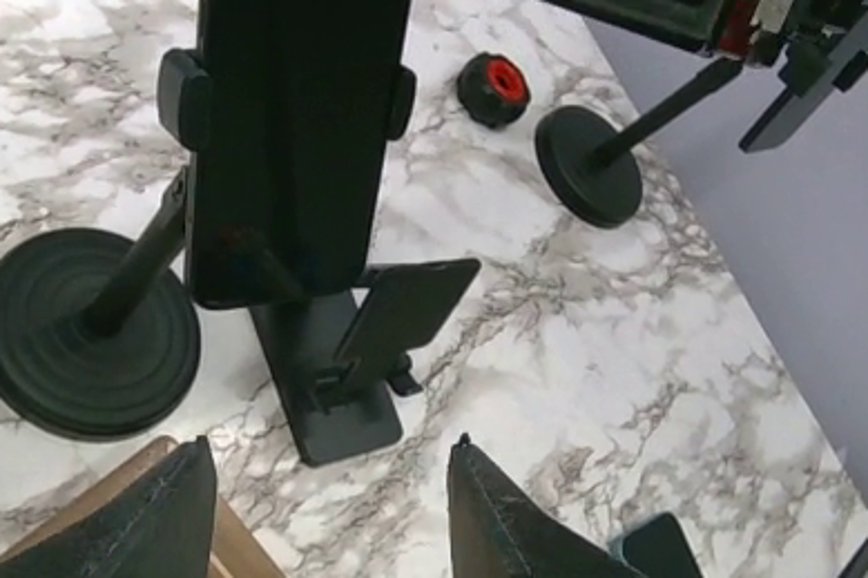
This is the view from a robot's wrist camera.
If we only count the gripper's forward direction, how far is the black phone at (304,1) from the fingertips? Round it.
0.17 m
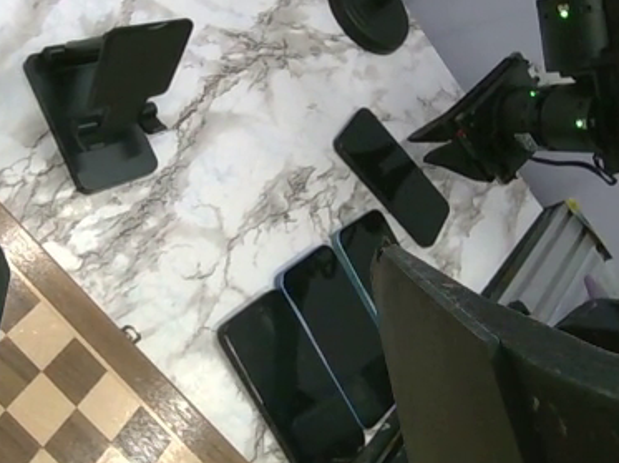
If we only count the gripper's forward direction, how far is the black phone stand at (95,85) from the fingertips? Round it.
0.23 m
